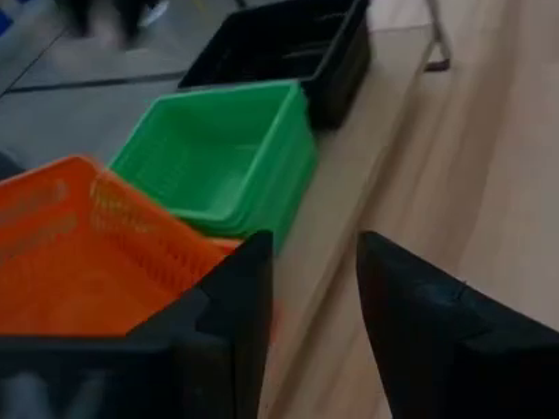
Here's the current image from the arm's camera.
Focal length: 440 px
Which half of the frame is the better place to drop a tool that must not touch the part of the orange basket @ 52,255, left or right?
right
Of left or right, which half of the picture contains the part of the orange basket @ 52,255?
left
